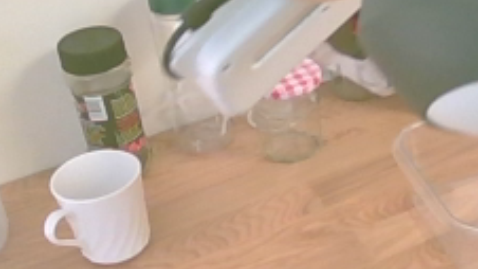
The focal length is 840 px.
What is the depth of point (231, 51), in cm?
40.4
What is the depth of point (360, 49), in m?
0.545
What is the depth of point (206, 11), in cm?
39.0
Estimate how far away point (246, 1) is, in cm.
40.4
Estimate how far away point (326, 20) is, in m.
0.452
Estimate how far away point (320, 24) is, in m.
0.450
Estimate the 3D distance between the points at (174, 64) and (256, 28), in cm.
4.4
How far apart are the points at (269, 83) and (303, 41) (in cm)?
3.1
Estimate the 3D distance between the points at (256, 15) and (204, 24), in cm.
2.7
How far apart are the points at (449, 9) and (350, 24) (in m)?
0.264
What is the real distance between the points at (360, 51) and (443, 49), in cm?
30.4
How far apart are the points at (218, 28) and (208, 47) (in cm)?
1.1
